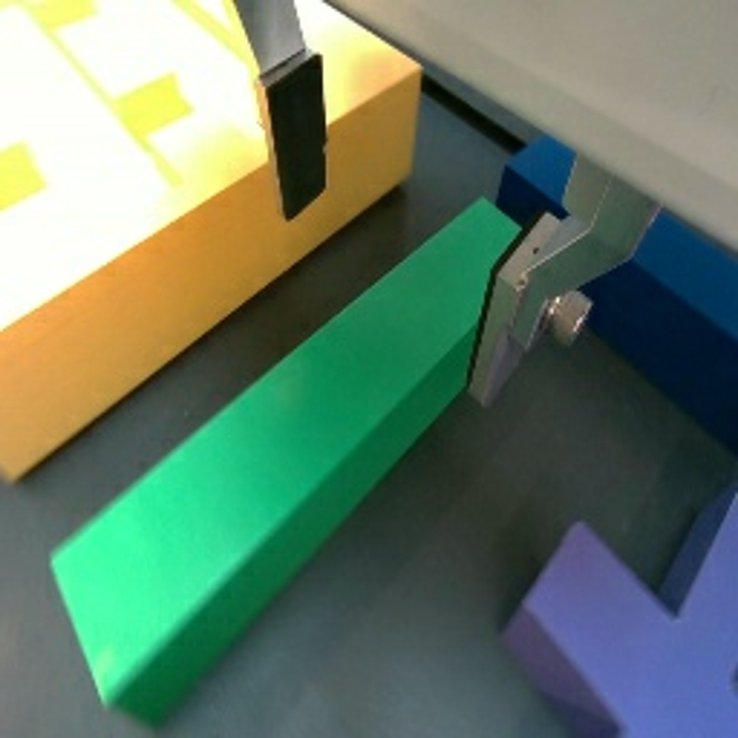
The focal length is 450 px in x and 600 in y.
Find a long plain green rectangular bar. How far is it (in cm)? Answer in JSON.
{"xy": [174, 569], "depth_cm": 12.6}
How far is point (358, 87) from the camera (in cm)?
22.1
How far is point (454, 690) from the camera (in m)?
0.15
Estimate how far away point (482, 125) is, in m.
0.31
